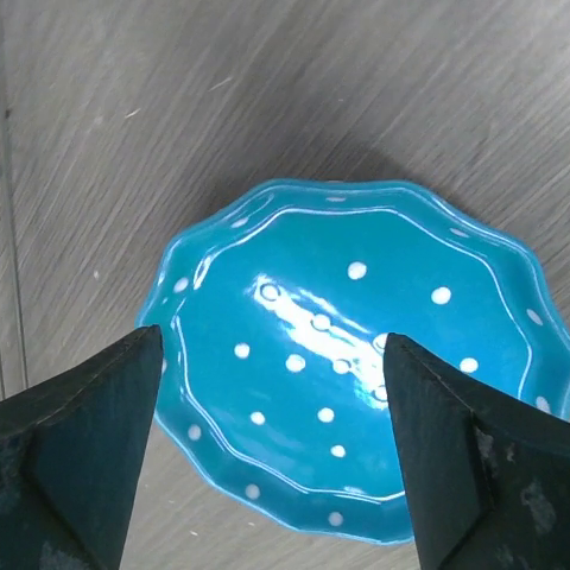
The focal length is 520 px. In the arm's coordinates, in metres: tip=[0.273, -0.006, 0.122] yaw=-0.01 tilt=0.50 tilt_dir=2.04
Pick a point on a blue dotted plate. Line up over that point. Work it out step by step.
Blue dotted plate: at (330, 264)
Where the gripper would land: (318, 250)
Offset right in the picture ≈ 0.005 m
Offset up in the picture ≈ -0.006 m
Picture right, in the arm's axes = (cos(yaw), sin(yaw)) = (cos(-0.01), sin(-0.01)) = (1.000, -0.010)
Picture up, in the arm's axes = (-sin(yaw), cos(yaw)) = (0.010, 1.000)
Move = offset right × picture right + offset up × picture up = 0.005 × (1.000, -0.010) + (-0.006) × (0.010, 1.000) = (0.005, -0.006) m
Goal = tip + move = (0.273, -0.006) + (0.005, -0.006) = (0.278, -0.012) m
Distance to move = √(0.005² + (-0.006)²) = 0.008 m
Lined up before moving (within 0.02 m)? 0.008 < 0.02, so yes
